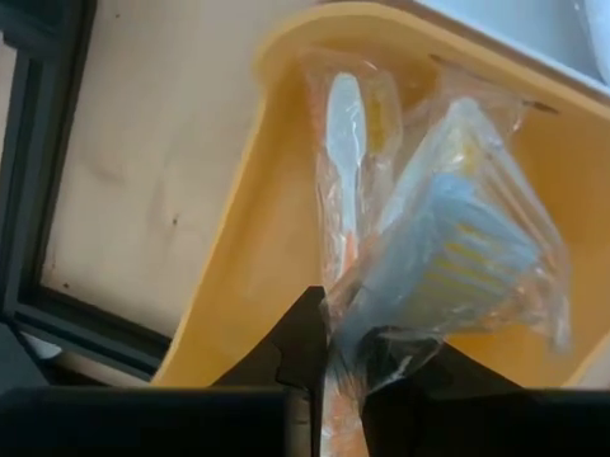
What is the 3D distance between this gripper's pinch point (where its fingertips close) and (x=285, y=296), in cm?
12.1

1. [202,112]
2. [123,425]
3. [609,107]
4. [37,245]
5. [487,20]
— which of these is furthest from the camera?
[37,245]

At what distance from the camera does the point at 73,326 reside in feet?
0.757

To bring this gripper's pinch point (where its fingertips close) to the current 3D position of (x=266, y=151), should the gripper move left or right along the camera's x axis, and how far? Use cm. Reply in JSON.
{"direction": "left", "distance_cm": 2.6}

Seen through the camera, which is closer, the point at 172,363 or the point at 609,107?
the point at 609,107

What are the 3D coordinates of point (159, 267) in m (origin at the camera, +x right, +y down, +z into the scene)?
(-0.082, 0.022, 0.232)

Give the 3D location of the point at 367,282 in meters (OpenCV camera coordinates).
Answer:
(0.013, 0.011, 0.083)

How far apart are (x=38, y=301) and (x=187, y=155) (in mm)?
124

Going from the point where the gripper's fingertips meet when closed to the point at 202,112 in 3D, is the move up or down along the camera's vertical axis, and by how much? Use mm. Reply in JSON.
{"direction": "up", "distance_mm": 76}

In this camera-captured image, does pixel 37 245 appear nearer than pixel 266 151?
No

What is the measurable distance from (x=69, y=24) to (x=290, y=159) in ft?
0.369

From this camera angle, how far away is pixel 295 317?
83 millimetres

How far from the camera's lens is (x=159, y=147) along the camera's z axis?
0.208m

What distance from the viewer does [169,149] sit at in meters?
0.208

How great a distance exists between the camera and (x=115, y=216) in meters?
0.224

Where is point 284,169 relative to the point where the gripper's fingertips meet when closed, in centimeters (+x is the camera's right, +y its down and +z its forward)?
(-2.0, -4.9, 9.0)

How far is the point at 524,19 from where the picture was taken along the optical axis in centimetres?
17.3

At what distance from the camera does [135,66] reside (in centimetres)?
19.5

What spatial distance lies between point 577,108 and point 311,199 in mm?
118

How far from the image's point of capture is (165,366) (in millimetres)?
185

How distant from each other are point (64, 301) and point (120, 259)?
0.149 ft

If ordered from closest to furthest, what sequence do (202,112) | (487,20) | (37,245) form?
(487,20) → (202,112) → (37,245)

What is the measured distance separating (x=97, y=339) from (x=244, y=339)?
0.275ft

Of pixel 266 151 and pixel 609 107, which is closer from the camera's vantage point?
pixel 609 107

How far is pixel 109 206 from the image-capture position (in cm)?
22.2

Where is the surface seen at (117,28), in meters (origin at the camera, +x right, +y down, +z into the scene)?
(-0.087, -0.093, 0.190)

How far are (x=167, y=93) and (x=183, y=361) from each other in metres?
0.128
